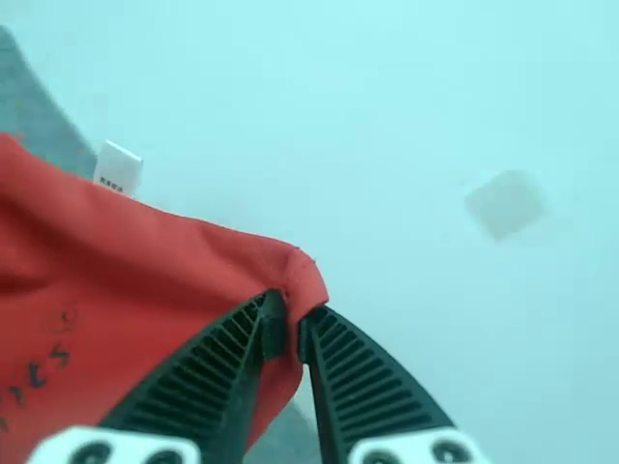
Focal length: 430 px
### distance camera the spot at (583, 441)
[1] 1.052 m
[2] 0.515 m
2

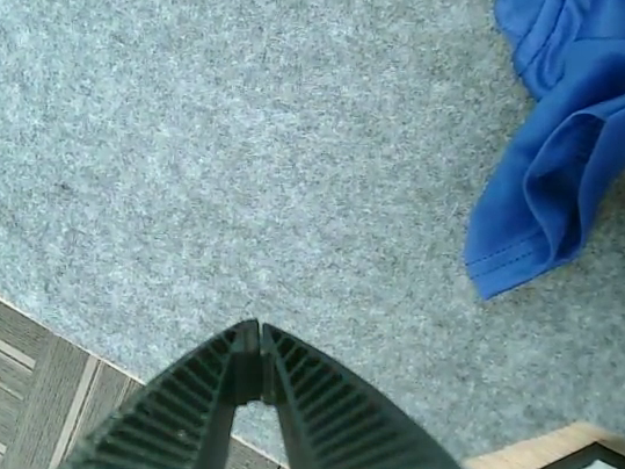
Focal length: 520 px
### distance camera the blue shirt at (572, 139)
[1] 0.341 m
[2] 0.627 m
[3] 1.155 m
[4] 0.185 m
4

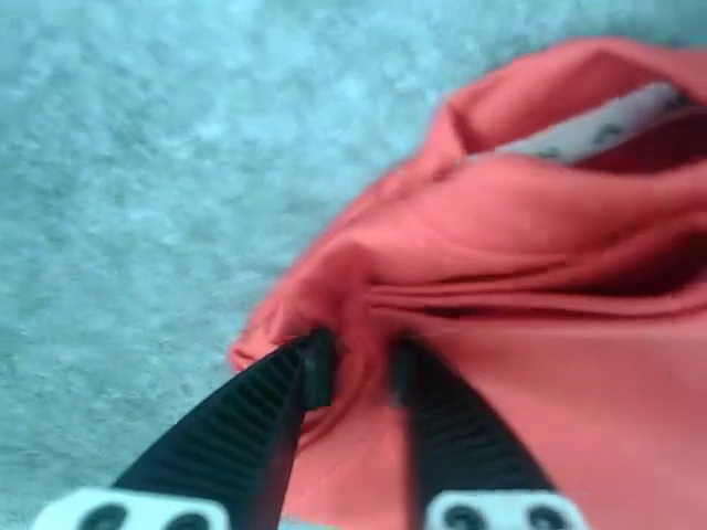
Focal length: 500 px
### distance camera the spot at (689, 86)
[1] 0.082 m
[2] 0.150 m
1

